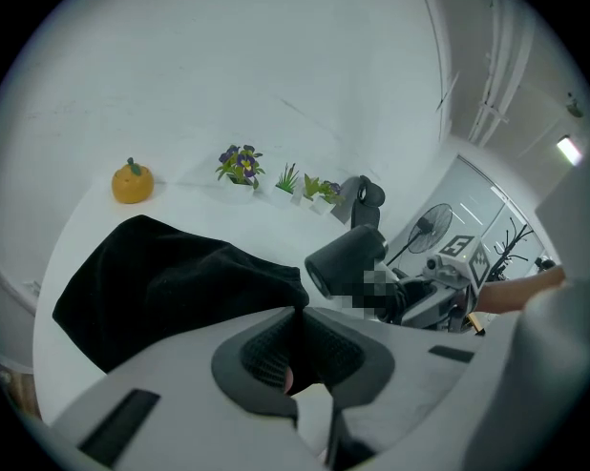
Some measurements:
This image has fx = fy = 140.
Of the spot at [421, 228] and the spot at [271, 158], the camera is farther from the spot at [421, 228].
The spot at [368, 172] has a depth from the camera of 84 centimetres.
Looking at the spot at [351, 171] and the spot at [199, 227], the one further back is the spot at [351, 171].
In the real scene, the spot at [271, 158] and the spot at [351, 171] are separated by 50 centimetres, point to point.
